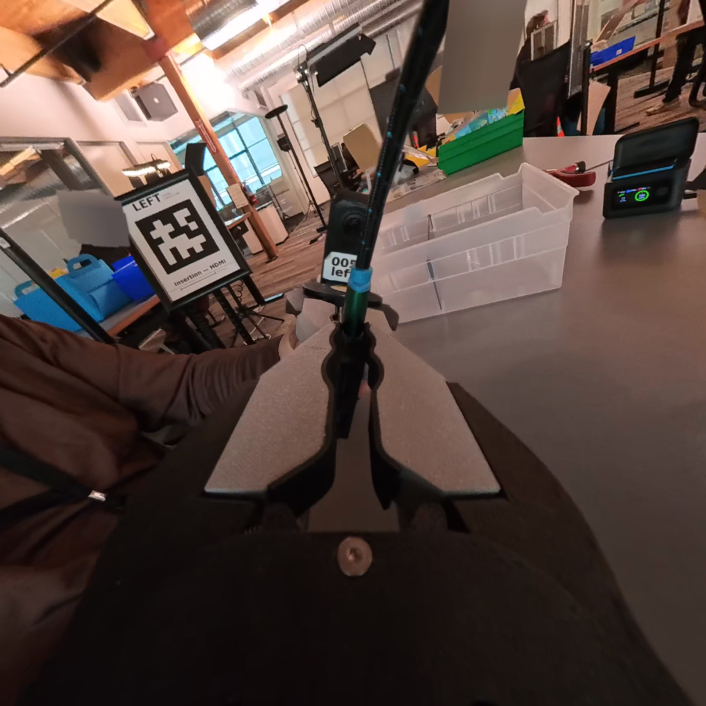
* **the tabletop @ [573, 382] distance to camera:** 23.8 cm
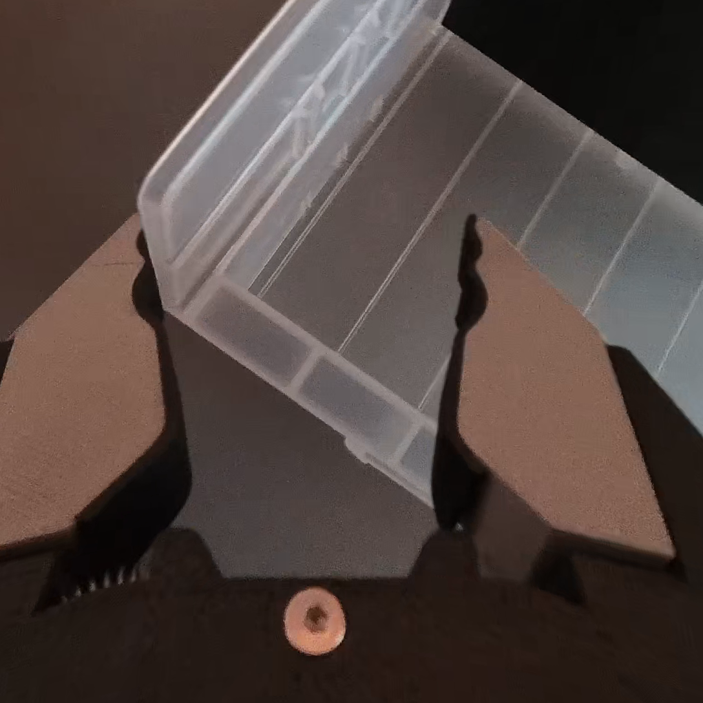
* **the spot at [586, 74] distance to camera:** 17.6 cm
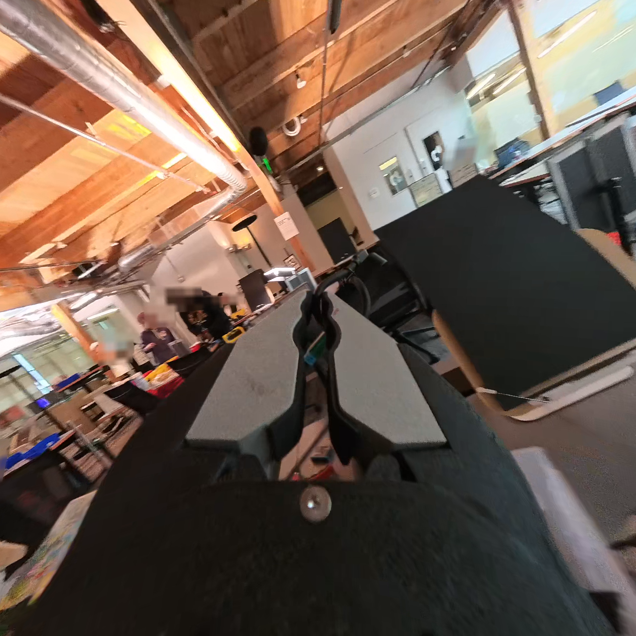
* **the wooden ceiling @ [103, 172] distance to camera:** 360.5 cm
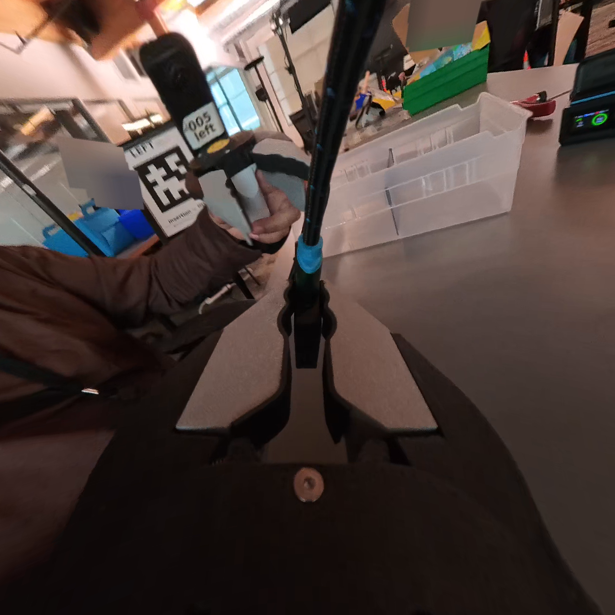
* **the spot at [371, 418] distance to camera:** 6.6 cm
